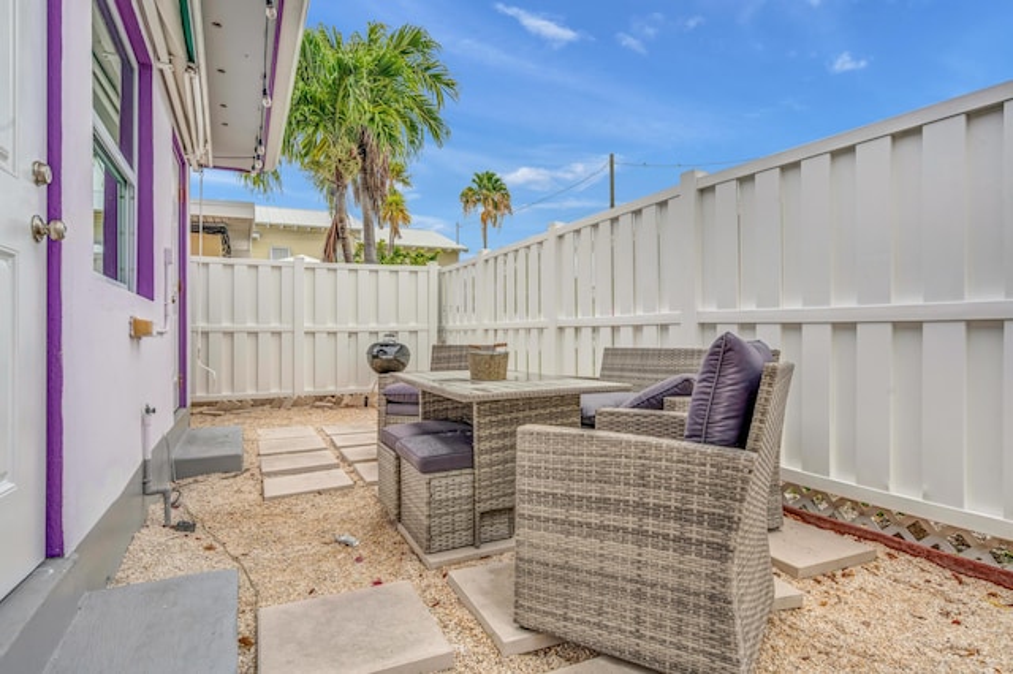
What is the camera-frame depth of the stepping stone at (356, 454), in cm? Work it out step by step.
Opposite edges: (341, 455), (376, 449)
Real span parallel to the image plane ≈ 30.1 cm
Apparent span = √((376 − 341)² + (455 − 449)²) = 36 px
Focal length ≈ 520 px
Depth = focal length × real span / apparent span = 520 × 30.1 / 36 = 434.8 cm
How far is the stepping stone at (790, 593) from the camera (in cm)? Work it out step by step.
Opposite edges: (777, 576), (777, 611)
Real span parallel to the image plane ≈ 12.5 cm
Apparent span = 611 − 576 = 35 px
Depth = focal length × real span / apparent span = 520 × 12.5 / 35 = 185.7 cm
